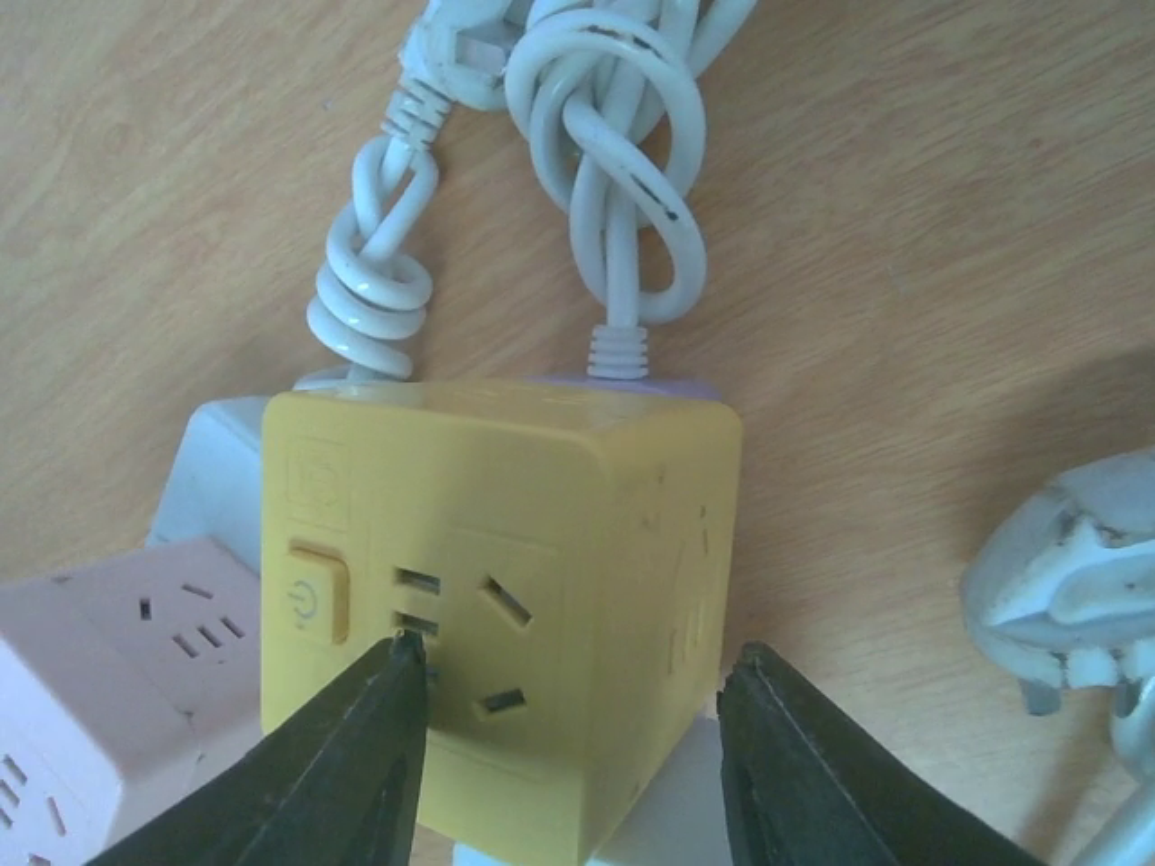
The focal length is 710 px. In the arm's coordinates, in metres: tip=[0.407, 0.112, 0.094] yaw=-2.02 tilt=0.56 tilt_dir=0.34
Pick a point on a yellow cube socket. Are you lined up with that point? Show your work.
Yellow cube socket: pixel (526, 578)
Where the gripper would land: (576, 679)
Gap right in the picture ≈ -0.003 m
Gap up in the picture ≈ 0.016 m
Picture right, in the arm's axes = (cos(yaw), sin(yaw)) = (cos(-2.02), sin(-2.02)) = (-0.434, -0.901)
Picture up, in the arm's axes = (-sin(yaw), cos(yaw)) = (0.901, -0.434)
Move = gap right · picture right + gap up · picture up = -0.003 · (-0.434, -0.901) + 0.016 · (0.901, -0.434) = (0.016, -0.004) m
New position = tip + move = (0.407, 0.112) + (0.016, -0.004) = (0.423, 0.108) m
Length of the move = √(0.016² + (-0.004)²) = 0.016 m
Lined up (within 0.02 m)? 0.016 < 0.02, so yes
